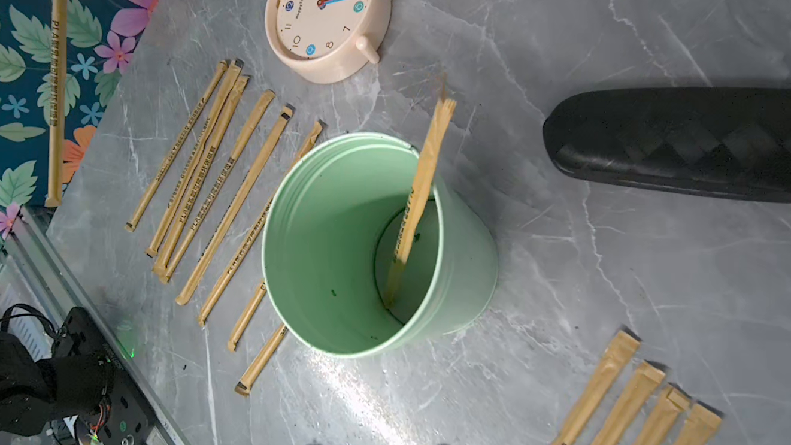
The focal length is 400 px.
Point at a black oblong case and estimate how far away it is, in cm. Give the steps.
Position in the image: (734, 142)
Edges: (702, 195), (705, 87)
Apparent span = √((705 - 702)² + (195 - 87)²) = 108 px
Actual span ≈ 6.2 cm
Depth = focal length × actual span / apparent span = 400 × 6.2 / 108 = 23.0 cm
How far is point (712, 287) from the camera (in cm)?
26.0
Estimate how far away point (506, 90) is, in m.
0.332
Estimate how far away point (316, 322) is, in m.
0.236
